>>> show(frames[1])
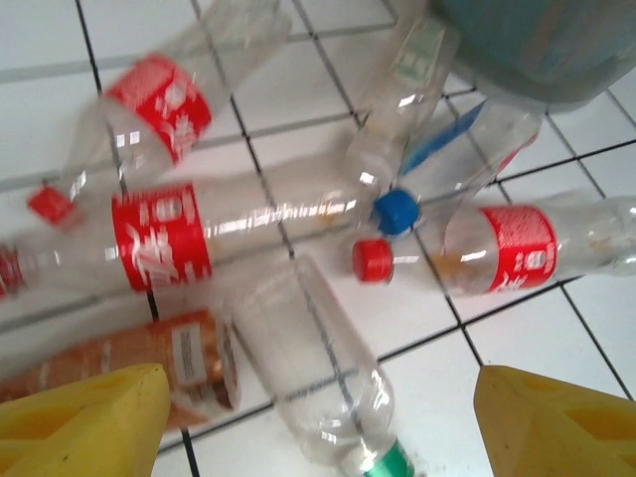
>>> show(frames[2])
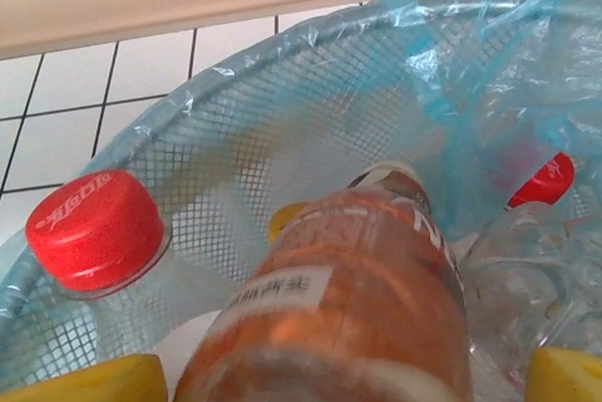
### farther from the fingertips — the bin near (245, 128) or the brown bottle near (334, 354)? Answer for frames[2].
bin

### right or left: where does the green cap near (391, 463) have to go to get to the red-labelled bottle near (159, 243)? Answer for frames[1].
left

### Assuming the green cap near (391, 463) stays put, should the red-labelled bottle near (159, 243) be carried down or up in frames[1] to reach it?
down

